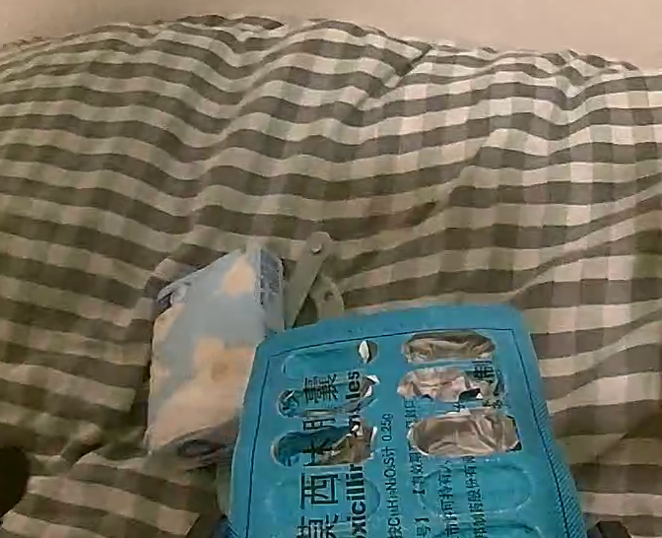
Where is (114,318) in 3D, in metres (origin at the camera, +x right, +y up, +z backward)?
(-0.089, -0.018, -0.239)

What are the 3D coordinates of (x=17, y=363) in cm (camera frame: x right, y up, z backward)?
(-13.5, -3.5, -23.4)

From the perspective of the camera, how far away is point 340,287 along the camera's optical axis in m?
0.235

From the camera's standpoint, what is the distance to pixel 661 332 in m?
0.178

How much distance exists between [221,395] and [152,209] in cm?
10.6

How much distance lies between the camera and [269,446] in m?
0.120

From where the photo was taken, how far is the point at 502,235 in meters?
0.226

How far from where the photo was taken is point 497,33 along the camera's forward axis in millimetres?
311

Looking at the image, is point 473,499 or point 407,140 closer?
point 473,499

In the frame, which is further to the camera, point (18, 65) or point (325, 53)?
point (18, 65)

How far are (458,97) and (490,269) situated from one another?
0.086 meters

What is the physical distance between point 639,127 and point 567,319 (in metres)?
0.099

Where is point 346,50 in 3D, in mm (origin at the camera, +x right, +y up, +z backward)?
(5, 103, -275)

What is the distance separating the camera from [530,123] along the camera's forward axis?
24.4 cm

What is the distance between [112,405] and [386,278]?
117mm

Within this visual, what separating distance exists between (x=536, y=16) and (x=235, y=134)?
0.171m

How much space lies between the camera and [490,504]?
0.102m

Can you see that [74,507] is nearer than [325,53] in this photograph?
Yes

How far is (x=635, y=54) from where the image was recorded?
291mm

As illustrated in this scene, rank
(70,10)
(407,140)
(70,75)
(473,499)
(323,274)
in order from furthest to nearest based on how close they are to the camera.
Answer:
(70,10)
(70,75)
(407,140)
(323,274)
(473,499)

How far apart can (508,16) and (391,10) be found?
64mm

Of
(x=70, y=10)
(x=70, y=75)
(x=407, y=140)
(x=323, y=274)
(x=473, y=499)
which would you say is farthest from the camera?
(x=70, y=10)

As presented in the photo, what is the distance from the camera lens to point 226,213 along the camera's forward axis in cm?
25.5
